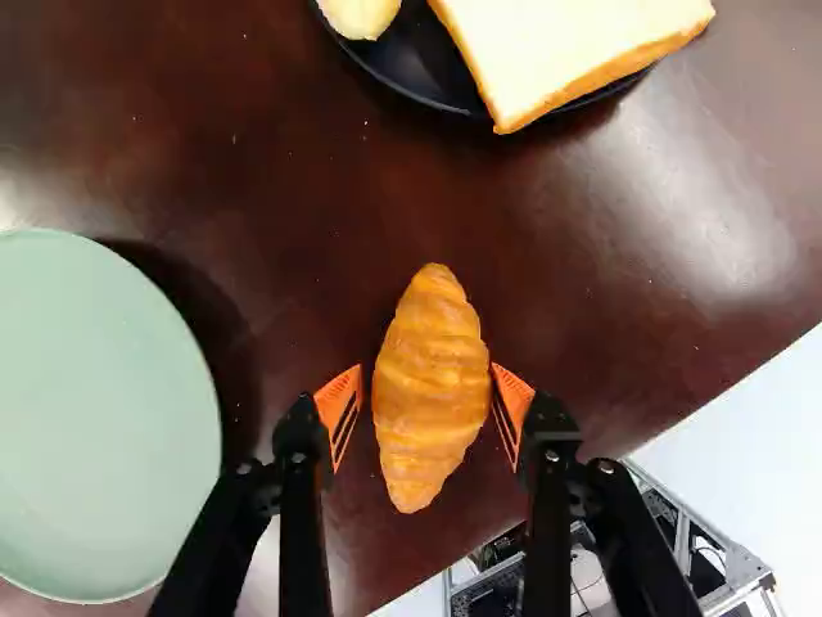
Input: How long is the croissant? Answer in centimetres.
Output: 13.2cm
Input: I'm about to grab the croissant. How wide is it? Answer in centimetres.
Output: 6.2cm
